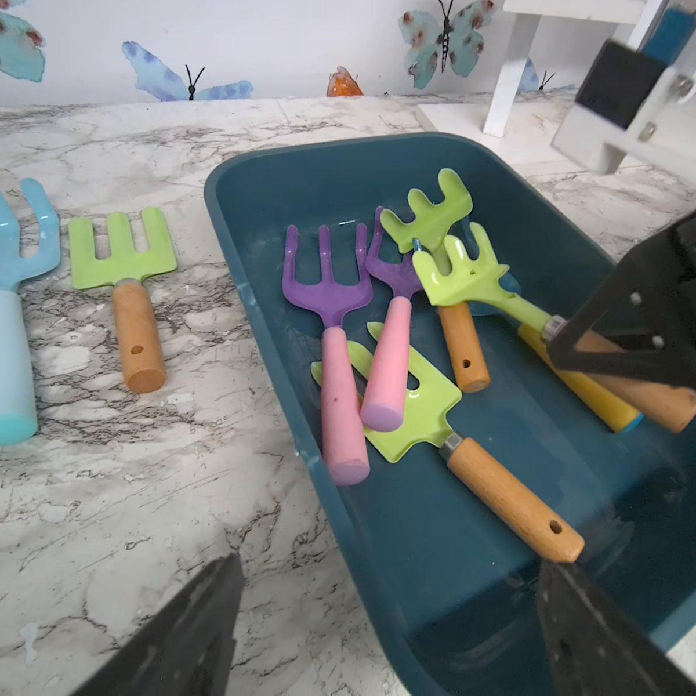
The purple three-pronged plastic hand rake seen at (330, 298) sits 30 centimetres from the camera.
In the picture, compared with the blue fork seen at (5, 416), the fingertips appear lower.
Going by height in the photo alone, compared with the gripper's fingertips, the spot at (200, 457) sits higher.
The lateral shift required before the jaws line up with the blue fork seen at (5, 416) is 20 centimetres to the left.
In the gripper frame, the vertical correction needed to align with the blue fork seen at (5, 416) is 3 centimetres down.
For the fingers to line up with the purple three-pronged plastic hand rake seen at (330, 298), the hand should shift 4 centimetres to the left.
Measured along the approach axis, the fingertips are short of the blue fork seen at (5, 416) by 11 centimetres.
